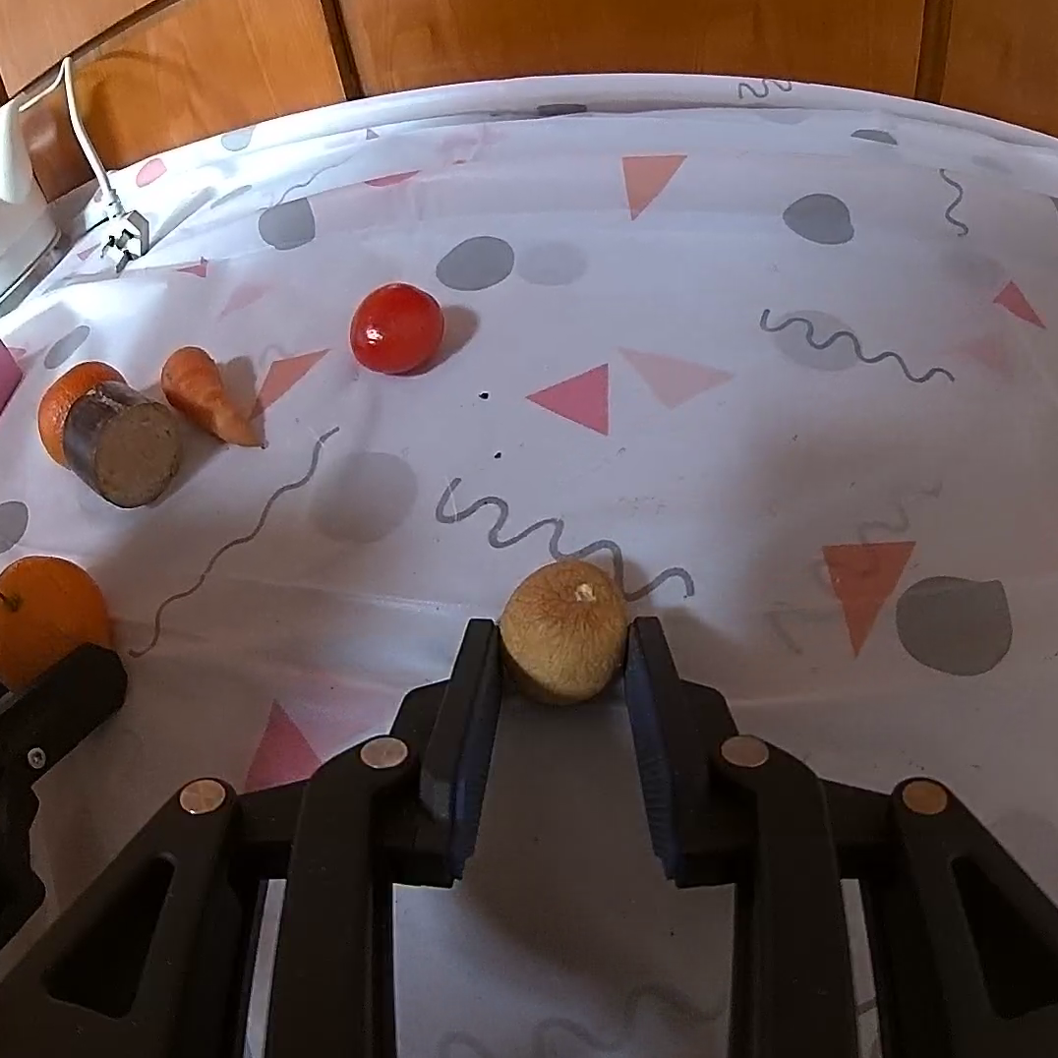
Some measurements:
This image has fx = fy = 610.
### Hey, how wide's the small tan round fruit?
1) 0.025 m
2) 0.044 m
1

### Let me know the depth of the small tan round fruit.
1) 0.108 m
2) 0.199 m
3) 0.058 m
1

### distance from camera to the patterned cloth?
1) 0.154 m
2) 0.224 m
1

